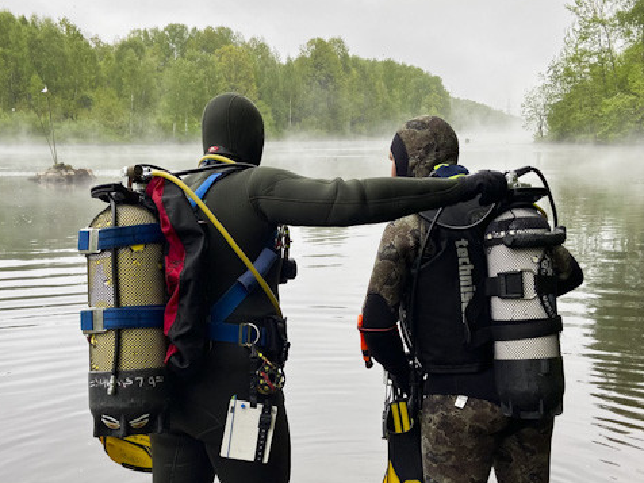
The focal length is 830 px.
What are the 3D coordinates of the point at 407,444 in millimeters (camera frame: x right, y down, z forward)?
(407, 961, 3903)

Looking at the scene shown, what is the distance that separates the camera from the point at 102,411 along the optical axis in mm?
2979

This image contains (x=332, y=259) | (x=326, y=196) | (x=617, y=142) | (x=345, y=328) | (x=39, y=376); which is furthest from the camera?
(x=617, y=142)

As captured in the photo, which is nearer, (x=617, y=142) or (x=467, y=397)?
(x=467, y=397)

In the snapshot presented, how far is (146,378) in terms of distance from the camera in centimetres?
299

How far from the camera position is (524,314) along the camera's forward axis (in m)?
3.25

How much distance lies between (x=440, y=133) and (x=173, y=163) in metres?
59.1

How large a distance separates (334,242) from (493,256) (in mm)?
16341

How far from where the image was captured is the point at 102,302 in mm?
3044

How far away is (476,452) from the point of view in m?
3.38

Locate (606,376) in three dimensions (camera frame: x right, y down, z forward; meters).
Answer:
(2.60, 1.24, 7.61)

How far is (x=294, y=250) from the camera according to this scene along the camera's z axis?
1780cm

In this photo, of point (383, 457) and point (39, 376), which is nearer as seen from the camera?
point (383, 457)

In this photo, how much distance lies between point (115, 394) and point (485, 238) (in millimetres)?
1539

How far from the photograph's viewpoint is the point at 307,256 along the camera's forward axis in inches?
672

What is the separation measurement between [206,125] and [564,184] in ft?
114

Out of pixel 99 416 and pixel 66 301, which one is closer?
pixel 99 416

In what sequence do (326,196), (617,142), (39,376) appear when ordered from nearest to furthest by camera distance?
(326,196) < (39,376) < (617,142)

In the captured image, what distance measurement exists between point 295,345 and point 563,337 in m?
2.97

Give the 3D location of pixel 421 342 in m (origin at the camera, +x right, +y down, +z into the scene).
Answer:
(0.42, 0.43, 3.50)

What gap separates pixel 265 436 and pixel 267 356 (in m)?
0.32

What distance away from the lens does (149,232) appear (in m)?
3.06

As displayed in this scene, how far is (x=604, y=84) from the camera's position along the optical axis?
61.9m
